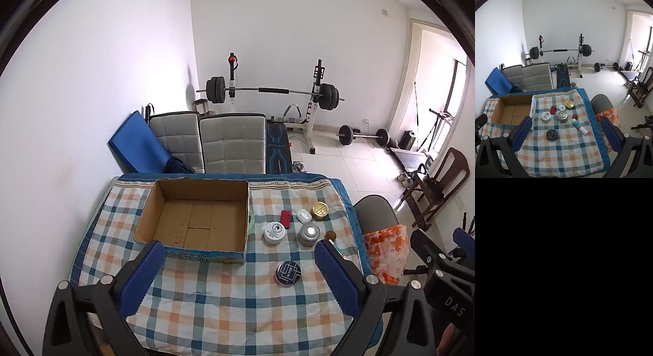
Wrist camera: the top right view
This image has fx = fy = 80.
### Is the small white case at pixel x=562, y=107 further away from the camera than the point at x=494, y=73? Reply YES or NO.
NO.

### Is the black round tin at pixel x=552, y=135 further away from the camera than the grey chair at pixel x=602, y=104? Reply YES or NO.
NO.

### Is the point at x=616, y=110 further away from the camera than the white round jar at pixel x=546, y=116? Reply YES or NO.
NO.

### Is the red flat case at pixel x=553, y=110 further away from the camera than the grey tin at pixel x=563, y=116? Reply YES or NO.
YES.

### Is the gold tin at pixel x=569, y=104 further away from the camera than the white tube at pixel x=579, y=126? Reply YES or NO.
YES.

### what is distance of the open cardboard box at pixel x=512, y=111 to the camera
Along the camera's viewing axis, the open cardboard box at pixel x=512, y=111 is 23.7 in out.

